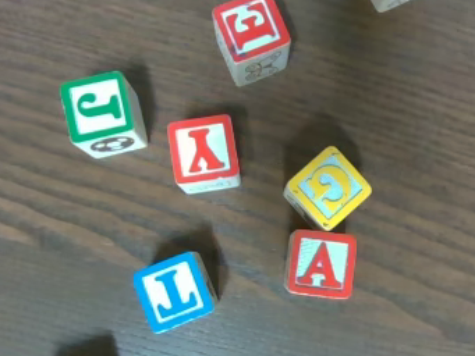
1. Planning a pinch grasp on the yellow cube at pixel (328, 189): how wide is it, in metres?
0.033
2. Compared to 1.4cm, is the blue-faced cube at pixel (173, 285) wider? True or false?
true
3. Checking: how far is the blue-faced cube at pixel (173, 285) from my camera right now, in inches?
8.2
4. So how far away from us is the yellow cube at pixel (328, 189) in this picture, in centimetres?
21.3
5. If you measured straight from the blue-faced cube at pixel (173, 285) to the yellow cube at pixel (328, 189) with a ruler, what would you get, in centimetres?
8.5
